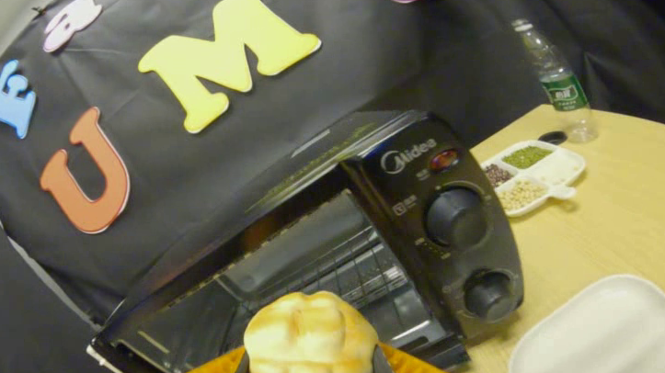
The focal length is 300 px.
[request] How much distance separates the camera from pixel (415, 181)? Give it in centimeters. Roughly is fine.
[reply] About 16 cm
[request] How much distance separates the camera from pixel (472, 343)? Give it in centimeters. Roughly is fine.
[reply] About 22 cm
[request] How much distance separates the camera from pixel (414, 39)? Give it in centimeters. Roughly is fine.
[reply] About 57 cm
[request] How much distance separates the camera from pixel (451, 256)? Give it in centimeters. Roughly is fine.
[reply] About 17 cm
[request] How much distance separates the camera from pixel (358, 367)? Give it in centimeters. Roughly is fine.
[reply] About 10 cm
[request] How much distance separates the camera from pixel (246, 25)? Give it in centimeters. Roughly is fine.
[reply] About 56 cm
